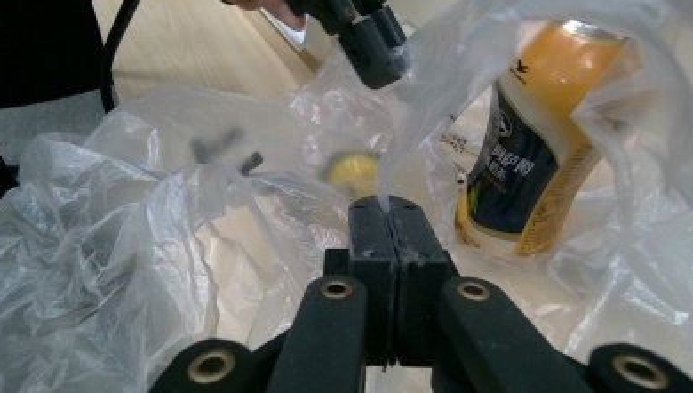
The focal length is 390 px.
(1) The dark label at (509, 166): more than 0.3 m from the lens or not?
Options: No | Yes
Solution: No
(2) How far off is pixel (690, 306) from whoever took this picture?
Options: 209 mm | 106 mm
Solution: 209 mm
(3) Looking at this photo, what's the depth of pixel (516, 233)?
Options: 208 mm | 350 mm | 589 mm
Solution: 208 mm
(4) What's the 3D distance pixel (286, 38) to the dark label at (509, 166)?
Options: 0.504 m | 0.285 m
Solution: 0.285 m
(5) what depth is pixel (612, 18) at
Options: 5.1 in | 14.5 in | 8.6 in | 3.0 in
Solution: 5.1 in
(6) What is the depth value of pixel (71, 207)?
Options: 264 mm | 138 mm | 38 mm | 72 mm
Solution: 264 mm
